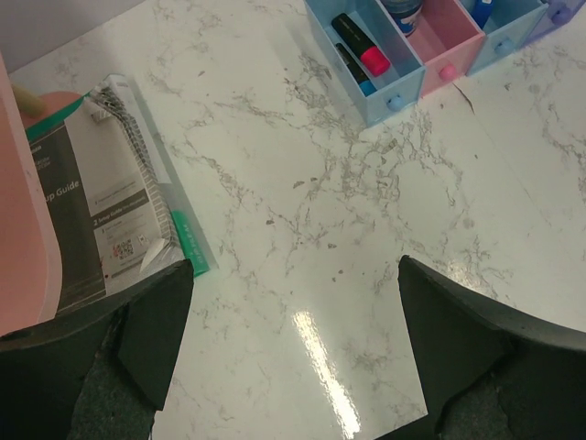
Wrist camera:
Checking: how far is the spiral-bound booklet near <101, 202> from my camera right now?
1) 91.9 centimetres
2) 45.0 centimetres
2) 45.0 centimetres
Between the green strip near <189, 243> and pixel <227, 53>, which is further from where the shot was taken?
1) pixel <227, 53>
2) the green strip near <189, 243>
1) pixel <227, 53>
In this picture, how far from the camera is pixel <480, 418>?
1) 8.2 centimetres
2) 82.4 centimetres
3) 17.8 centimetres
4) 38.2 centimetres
1) 8.2 centimetres
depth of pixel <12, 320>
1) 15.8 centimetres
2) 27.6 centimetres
2) 27.6 centimetres
